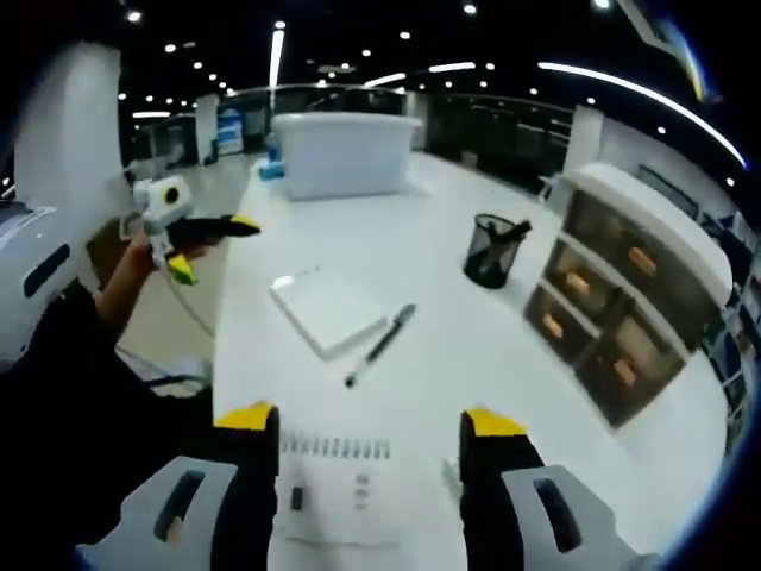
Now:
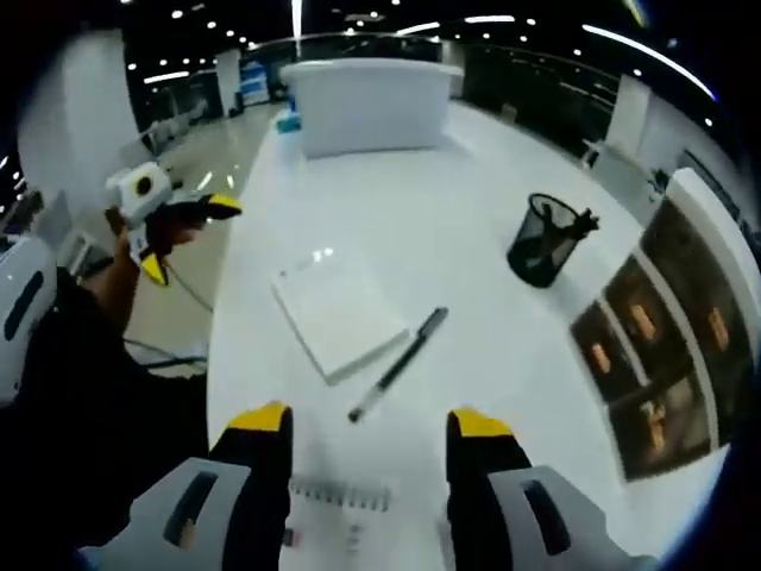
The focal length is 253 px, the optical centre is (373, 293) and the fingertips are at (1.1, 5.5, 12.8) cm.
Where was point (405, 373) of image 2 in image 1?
[388, 349]
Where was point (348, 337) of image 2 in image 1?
[339, 322]
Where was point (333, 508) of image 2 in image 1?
[339, 460]
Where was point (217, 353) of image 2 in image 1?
[222, 343]
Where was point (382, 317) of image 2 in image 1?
[364, 308]
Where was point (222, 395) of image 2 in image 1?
[230, 377]
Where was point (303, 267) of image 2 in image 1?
[297, 277]
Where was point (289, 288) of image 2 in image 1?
[286, 289]
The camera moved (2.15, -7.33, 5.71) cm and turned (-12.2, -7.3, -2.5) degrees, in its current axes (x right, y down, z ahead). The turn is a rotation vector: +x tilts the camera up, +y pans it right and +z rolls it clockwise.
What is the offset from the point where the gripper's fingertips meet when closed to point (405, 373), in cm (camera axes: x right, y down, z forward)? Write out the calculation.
In image 1: (388, 349)
Lens distortion: small
Corrected for the turn = (388, 349) rotated by (12.2, 7.3, 2.5) degrees = (419, 296)
Disparity in y = 296 - 373 = -77 px
Pixels from centre = 296 - 293 = 3 px
Depth = (focal length × move down - pixels from centre × move ahead) / disparity = (253 × (-7.33) - 3 × 5.71) / (-77) = (-1854.49 - 17.13) / (-77) = -1871.62 / (-77) = 24.3 cm
Right of the camera ≈ 3.3 cm
Down from the camera ≈ 8.0 cm
From the fingertips = (right, down, depth) - fingertips = (3.3, 8.0, 24.3) - (1.1, 5.5, 12.8) = (2.2, 2.5, 11.5) cm
If I closed now, would that point be between the fingertips? no
